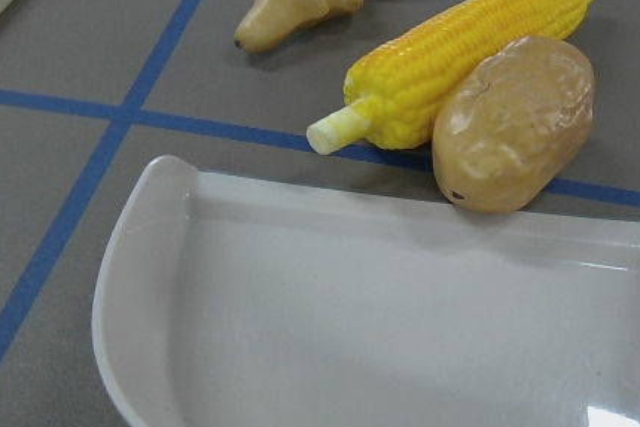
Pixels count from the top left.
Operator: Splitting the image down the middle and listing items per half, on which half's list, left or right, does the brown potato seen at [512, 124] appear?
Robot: right
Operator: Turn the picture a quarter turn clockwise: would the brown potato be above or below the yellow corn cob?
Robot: below
